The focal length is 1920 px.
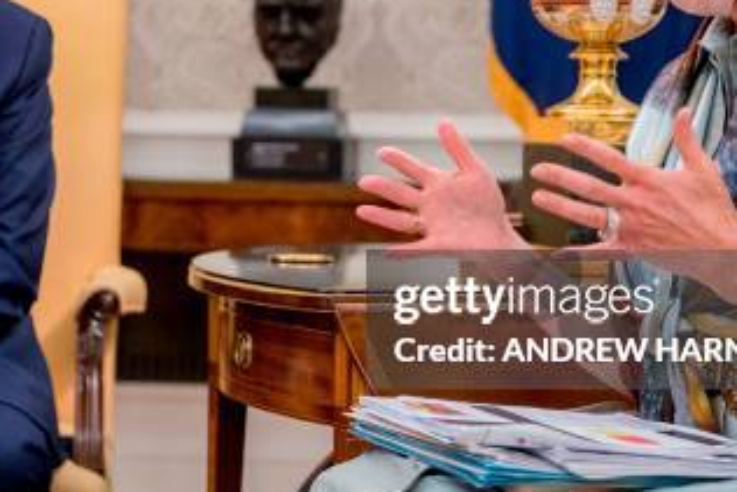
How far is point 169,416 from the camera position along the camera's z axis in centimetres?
450

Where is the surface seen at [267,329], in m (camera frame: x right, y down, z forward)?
(-0.14, 0.12, 2.70)

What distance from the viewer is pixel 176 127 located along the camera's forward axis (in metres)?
4.42

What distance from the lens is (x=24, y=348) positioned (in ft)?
9.33

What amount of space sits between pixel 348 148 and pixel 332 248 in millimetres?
1099

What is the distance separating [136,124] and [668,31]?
4.17 ft

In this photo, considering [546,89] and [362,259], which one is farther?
[546,89]

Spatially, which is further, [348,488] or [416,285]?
[416,285]

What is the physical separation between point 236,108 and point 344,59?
0.28 meters

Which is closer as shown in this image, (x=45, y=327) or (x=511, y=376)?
(x=511, y=376)

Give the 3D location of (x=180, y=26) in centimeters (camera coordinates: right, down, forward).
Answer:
(-44, -52, 449)

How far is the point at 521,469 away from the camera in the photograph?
181 cm

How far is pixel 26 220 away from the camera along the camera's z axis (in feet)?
9.24

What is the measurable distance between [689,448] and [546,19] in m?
1.27

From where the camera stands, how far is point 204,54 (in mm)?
4500

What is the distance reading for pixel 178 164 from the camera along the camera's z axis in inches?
174

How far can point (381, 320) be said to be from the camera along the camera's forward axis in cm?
258

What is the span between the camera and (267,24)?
13.7 feet

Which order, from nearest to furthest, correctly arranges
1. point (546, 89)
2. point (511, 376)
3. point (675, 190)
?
point (675, 190) → point (511, 376) → point (546, 89)

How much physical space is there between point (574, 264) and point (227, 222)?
6.48 feet

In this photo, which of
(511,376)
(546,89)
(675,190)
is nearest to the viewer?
(675,190)

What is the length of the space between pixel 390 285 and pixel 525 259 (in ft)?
1.41

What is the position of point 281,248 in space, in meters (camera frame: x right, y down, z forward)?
(-0.14, 0.00, 3.14)
